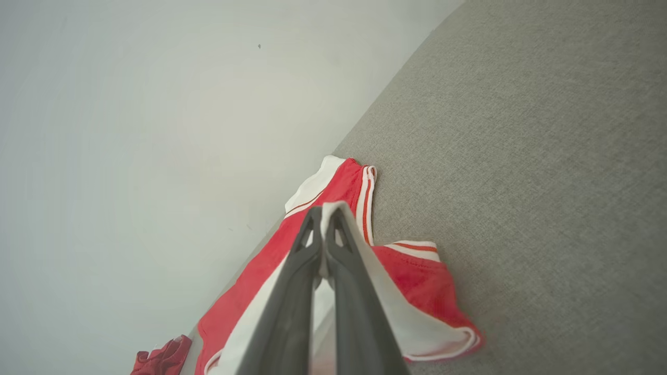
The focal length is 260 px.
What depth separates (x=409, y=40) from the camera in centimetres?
48.2

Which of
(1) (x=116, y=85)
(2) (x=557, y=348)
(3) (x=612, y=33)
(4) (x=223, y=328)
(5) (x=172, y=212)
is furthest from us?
(5) (x=172, y=212)

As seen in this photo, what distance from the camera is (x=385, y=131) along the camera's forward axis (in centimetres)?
30.4

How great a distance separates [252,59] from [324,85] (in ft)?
0.469

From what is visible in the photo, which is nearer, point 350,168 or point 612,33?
point 612,33

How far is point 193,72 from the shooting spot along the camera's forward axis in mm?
483

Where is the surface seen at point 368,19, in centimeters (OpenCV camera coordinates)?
(6.3, -34.2, 46.3)

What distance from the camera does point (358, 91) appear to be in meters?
0.518

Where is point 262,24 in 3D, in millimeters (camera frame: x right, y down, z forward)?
(-127, -328, 456)

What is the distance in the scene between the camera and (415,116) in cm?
27.1

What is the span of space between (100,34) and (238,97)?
258 mm

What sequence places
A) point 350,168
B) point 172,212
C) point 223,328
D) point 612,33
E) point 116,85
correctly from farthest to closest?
point 172,212, point 116,85, point 223,328, point 350,168, point 612,33

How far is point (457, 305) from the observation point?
5.73 inches

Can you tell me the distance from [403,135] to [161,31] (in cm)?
48.5

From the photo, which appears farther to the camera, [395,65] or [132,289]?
[132,289]

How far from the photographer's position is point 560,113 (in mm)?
151

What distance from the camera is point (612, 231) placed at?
11.0 cm

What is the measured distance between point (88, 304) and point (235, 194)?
608 mm

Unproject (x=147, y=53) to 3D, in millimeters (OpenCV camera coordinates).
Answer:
(-345, -285, 462)

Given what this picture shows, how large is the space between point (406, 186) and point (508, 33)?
0.163 meters

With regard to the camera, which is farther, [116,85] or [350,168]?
[116,85]

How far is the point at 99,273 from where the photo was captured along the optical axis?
68.6 cm

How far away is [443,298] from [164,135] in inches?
23.83
